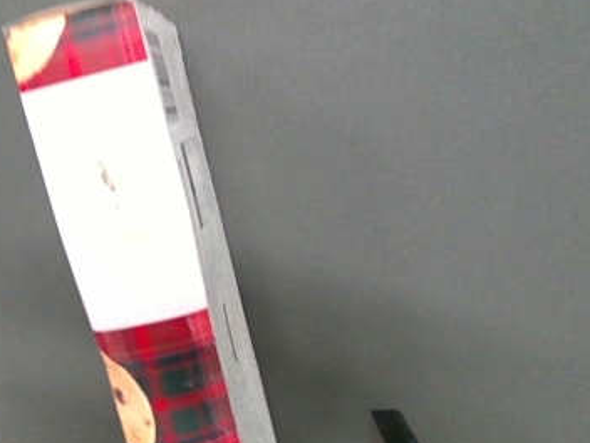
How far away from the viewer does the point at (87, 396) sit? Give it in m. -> roughly 0.291 meters
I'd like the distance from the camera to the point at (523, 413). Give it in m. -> roughly 0.292 meters
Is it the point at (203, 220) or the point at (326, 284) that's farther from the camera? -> the point at (326, 284)
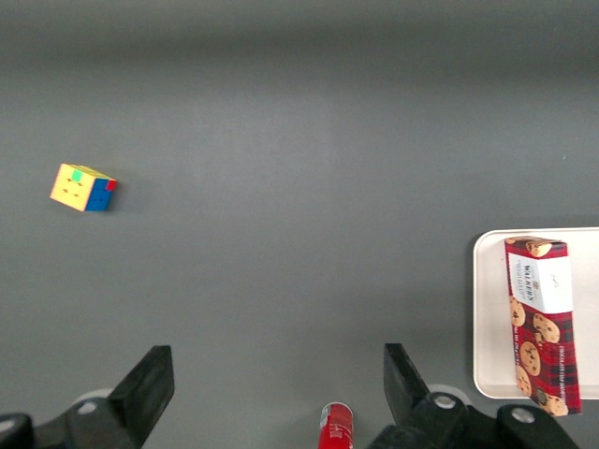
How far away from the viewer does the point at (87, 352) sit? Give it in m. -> roughly 0.626 meters
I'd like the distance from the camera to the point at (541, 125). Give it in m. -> roughly 0.537 meters
